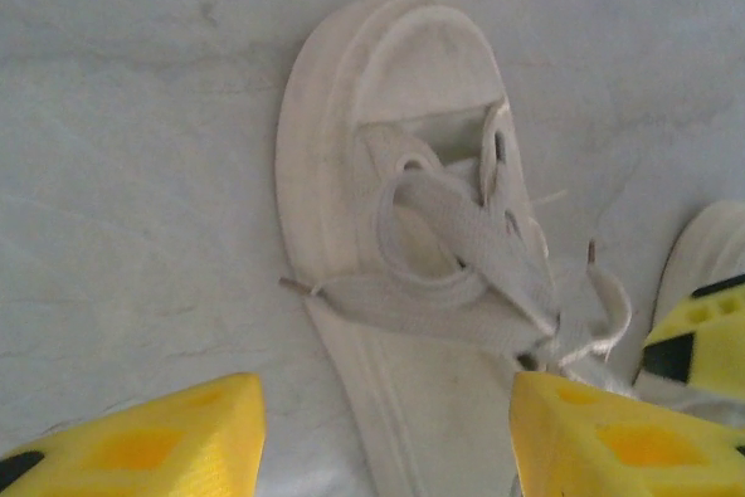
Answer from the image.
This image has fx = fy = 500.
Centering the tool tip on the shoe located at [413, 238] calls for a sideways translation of 1.0 cm right.
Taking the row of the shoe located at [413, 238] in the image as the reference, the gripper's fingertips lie below it.
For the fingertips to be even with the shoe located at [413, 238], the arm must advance 7.7 cm.
